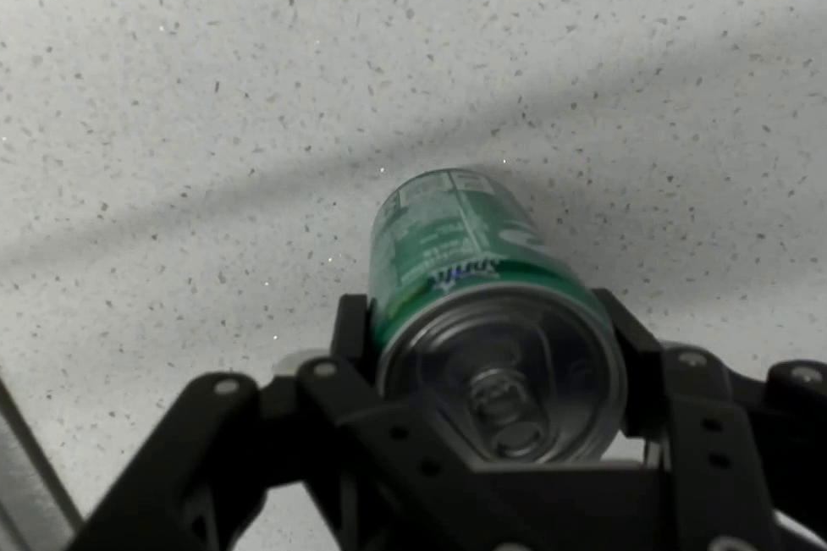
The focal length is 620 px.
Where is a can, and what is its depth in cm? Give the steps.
Location: (492, 330)
Opposite edges: (370, 321), (603, 310)
Apparent size = sqrt((603 - 370)^2 + (321 - 310)^2) = 233 px
True size: about 5.2 cm
Distance from the camera = focal length * true size / apparent size = 620 * 5.2 / 233 = 13.8 cm
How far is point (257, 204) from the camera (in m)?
0.241
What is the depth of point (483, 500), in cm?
7.8
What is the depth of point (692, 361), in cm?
12.3
